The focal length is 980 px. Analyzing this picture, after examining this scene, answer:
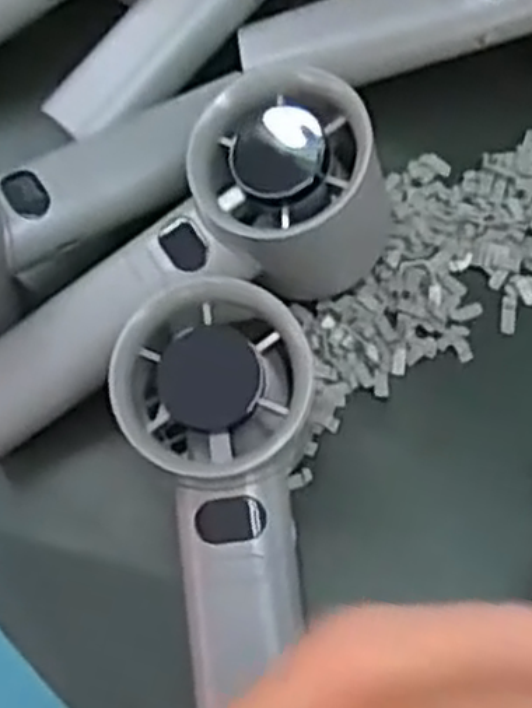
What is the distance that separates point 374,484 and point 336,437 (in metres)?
0.020

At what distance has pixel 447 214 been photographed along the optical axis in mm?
351

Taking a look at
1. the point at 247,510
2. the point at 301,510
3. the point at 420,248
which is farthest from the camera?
the point at 420,248

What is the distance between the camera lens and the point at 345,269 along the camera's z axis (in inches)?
13.58

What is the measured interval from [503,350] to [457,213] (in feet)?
0.174

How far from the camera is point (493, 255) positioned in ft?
1.133

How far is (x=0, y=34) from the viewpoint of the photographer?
0.389m

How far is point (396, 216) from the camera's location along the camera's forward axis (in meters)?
0.349

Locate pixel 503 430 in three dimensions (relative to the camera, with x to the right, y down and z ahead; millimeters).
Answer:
(79, 26, 325)

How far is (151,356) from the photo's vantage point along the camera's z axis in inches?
11.27

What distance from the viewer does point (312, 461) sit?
0.322 meters

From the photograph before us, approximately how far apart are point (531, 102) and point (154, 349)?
17.9 cm

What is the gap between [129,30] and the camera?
371 millimetres

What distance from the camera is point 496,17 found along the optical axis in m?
0.348

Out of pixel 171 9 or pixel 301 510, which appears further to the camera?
pixel 171 9

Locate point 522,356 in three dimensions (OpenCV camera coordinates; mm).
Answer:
(87, 1, 332)

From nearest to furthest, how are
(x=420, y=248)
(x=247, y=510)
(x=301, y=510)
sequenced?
(x=247, y=510) → (x=301, y=510) → (x=420, y=248)

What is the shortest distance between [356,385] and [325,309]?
0.096 feet

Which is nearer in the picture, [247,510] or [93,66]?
[247,510]

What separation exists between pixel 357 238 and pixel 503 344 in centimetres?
6.2

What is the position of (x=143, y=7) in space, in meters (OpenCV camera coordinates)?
(-0.044, -0.125, 0.371)
